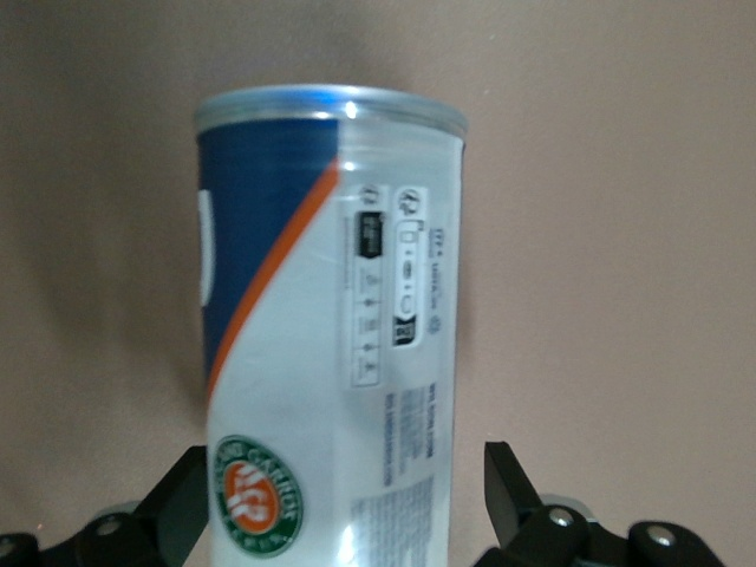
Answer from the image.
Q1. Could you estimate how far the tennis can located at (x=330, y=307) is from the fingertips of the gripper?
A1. ~83 millimetres

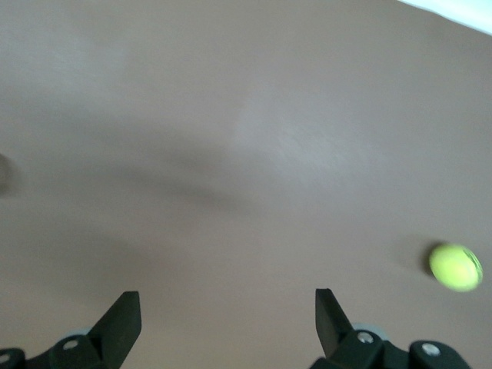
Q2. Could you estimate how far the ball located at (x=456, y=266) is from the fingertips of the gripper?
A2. ~441 millimetres

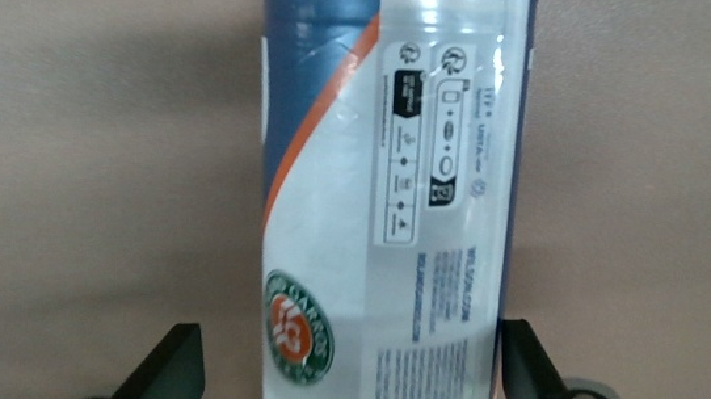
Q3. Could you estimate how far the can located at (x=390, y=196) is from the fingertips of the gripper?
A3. ~69 millimetres

